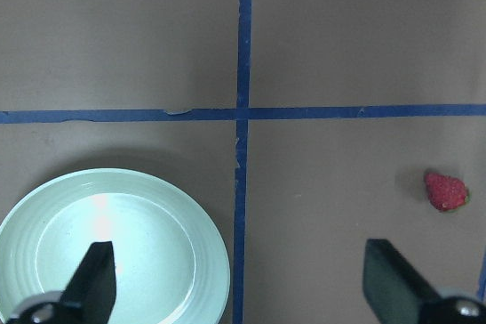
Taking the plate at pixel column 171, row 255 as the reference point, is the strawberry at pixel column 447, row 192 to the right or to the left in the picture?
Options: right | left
right
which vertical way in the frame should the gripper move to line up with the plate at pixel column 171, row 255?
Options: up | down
down
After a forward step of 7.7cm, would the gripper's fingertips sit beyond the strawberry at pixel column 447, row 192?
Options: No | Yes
No
